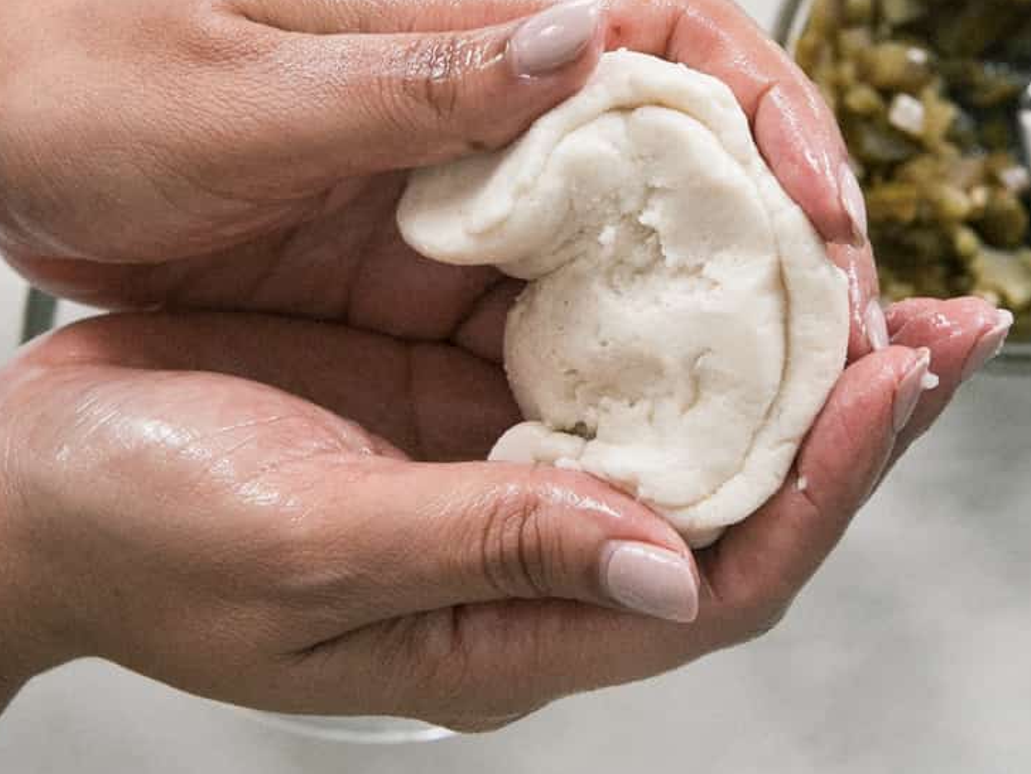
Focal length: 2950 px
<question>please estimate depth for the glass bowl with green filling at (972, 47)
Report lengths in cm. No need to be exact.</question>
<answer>Approximately 59 centimetres.</answer>
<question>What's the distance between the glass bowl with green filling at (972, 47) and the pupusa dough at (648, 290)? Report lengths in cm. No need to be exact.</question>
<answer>Approximately 12 centimetres.</answer>
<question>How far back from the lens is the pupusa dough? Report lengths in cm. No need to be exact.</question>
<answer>Approximately 50 centimetres.</answer>
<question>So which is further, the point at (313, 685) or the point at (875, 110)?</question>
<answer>The point at (875, 110).</answer>
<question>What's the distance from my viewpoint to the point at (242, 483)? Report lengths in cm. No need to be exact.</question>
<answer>Approximately 48 centimetres.</answer>
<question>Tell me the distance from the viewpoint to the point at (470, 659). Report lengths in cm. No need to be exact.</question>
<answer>Approximately 49 centimetres.</answer>
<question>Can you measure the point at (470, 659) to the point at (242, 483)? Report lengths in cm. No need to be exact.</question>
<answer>Approximately 5 centimetres.</answer>
